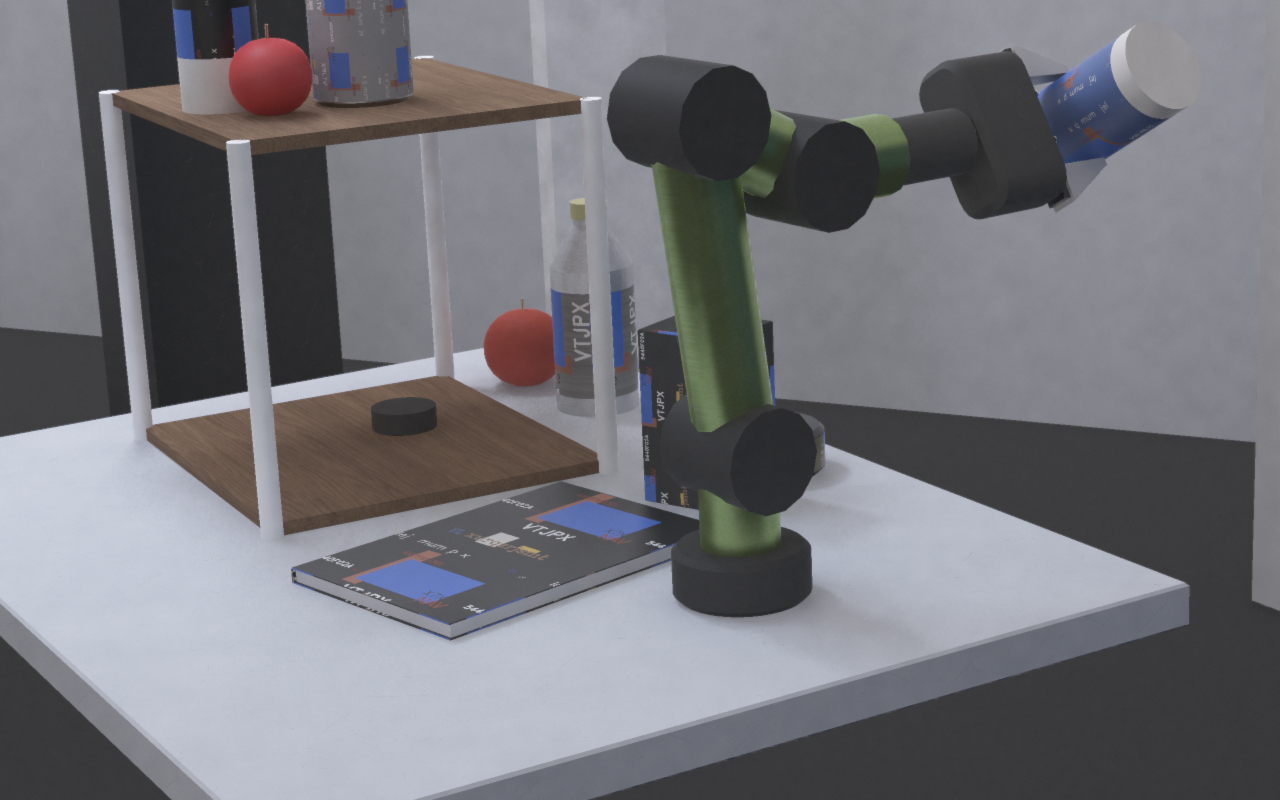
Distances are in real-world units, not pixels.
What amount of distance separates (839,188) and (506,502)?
38.7 cm

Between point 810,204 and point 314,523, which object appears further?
point 314,523

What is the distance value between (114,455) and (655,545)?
1.735 ft

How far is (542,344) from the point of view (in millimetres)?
2081

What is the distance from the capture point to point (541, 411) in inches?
80.14

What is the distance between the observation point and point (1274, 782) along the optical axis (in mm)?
3108

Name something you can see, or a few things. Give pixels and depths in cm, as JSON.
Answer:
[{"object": "cap", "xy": [404, 416], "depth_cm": 194.3}, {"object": "bottle", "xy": [578, 322], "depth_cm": 199.4}]

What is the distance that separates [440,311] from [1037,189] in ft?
2.138

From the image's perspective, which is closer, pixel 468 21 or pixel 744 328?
pixel 744 328

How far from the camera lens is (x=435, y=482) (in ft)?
5.983

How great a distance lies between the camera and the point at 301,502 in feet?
5.875

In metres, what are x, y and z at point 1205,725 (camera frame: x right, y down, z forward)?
(0.754, 0.434, 3.288)

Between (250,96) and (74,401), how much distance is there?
3522 mm

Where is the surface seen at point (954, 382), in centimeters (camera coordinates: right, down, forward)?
(60.6, -3.4, 475.1)

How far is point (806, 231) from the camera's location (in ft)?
15.784

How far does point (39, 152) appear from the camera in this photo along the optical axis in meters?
5.638

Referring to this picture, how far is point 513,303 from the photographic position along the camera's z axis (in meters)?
5.161

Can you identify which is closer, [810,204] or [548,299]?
[810,204]
